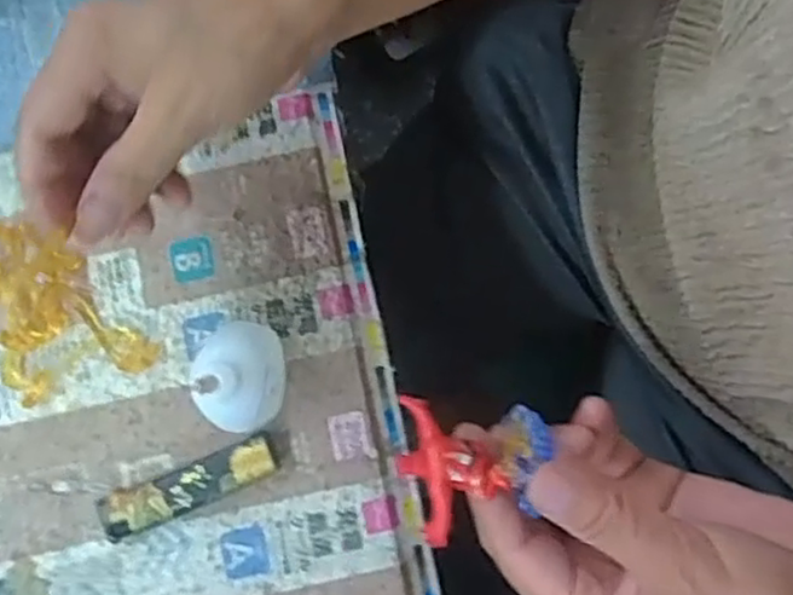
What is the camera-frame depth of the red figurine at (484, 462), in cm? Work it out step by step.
Edges: (397, 458), (552, 457)
Physical size across the view ≈ 5.4 cm
Apparent size = √((552 − 397)² + (458 − 457)²) = 155 px
Focal length ≈ 830 px
Depth = focal length × physical size / apparent size = 830 × 5.4 / 155 = 28.9 cm
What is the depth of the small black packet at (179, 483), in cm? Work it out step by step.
Edges: (101, 522), (278, 452)
Physical size across the view ≈ 8.4 cm
Apparent size = √((278 − 101)² + (522 − 452)²) = 190 px
Depth = focal length × physical size / apparent size = 830 × 8.4 / 190 = 36.7 cm
